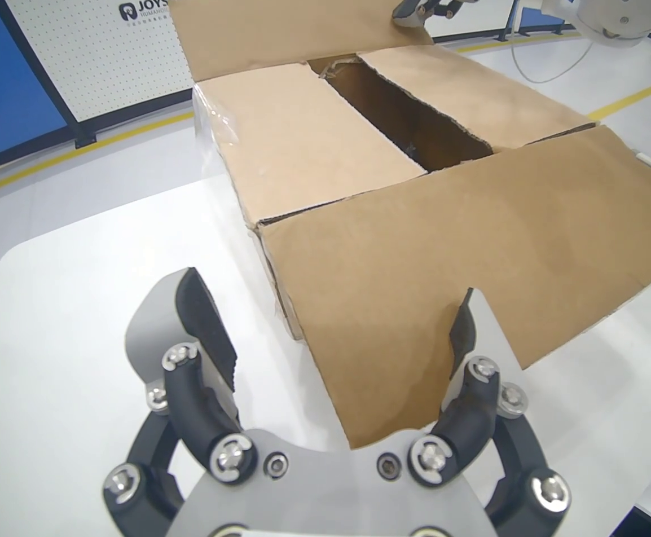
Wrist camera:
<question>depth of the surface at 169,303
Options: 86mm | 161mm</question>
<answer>86mm</answer>
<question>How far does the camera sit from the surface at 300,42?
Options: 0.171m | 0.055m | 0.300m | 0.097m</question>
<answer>0.300m</answer>
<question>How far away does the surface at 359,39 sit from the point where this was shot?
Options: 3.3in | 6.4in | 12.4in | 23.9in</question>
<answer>12.4in</answer>
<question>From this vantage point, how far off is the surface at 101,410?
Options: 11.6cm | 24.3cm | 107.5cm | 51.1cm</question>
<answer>24.3cm</answer>
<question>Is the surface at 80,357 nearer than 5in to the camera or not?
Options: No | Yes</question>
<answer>No</answer>
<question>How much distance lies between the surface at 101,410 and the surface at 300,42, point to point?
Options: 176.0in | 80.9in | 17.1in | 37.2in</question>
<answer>17.1in</answer>
